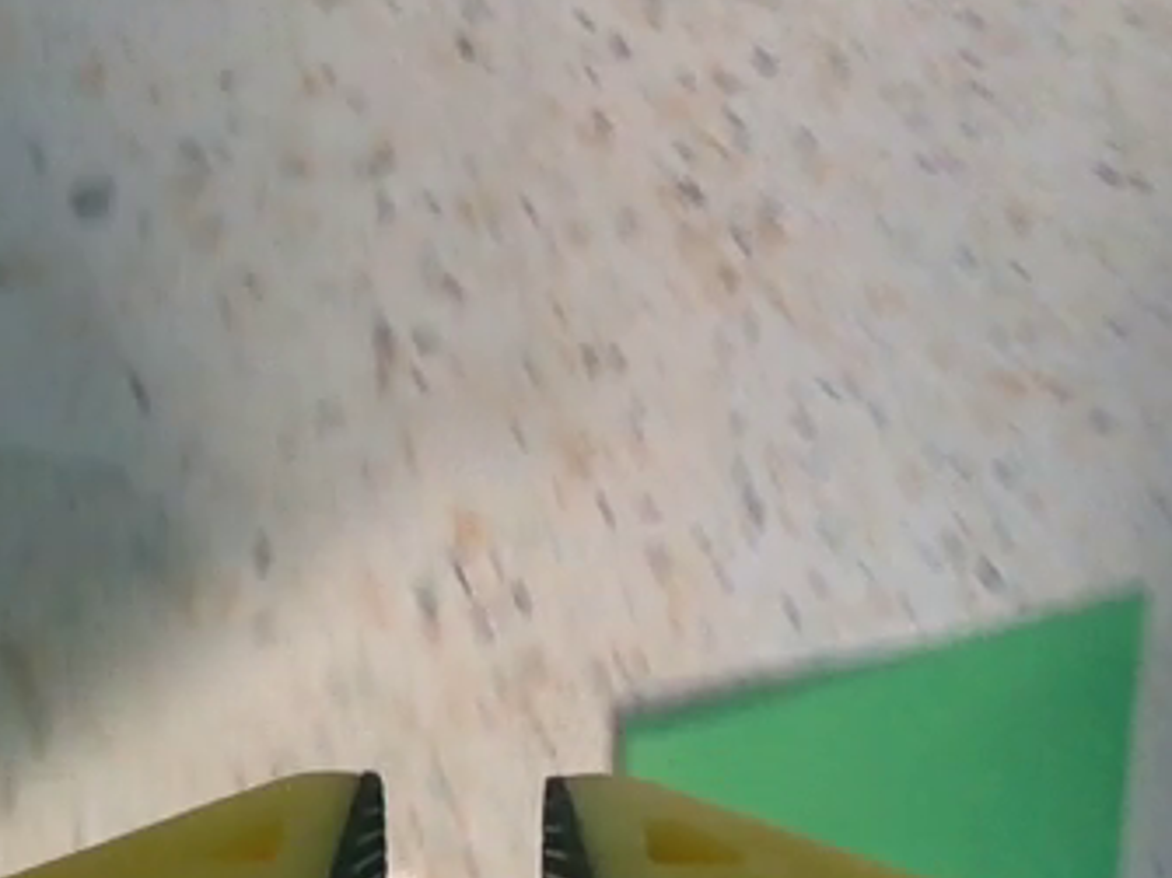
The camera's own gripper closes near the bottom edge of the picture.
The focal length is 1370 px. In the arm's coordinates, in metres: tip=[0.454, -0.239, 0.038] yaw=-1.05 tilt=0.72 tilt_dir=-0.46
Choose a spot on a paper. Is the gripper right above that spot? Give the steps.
Paper: pixel (935, 743)
Going straight down, the gripper lands at: (287, 728)
Offset right in the image ~ 0.088 m
Offset up in the image ~ -0.021 m
Image right, in the arm's axes = (cos(yaw), sin(yaw)) = (cos(-1.05), sin(-1.05)) = (0.498, -0.867)
Image up, in the arm's axes = (-sin(yaw), cos(yaw)) = (0.867, 0.498)
Move = offset right * image right + offset up * image up = 0.088 * (0.498, -0.867) + (-0.021) * (0.867, 0.498) = (0.026, -0.087) m
New position = tip + move = (0.454, -0.239) + (0.026, -0.087) = (0.480, -0.326) m
Length of the move = sqrt(0.026**2 + (-0.087)**2) = 0.091 m
Lined up (within 0.02 m)? 0.091 >= 0.02, so no
